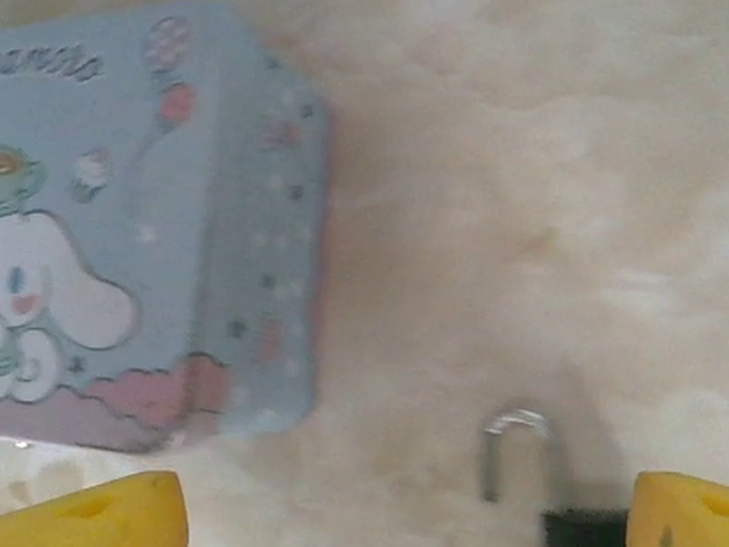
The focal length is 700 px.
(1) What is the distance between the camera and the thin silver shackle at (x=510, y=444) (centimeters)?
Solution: Approx. 22.2 cm
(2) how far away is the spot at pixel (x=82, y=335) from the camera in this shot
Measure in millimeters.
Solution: Approx. 200 mm
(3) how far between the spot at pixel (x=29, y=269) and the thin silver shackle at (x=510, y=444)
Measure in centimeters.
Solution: Approx. 15.5 cm
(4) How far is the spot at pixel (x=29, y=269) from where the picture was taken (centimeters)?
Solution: Approx. 21.1 cm
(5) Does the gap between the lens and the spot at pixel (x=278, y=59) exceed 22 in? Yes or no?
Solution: No
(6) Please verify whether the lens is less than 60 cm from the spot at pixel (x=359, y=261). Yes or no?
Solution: Yes
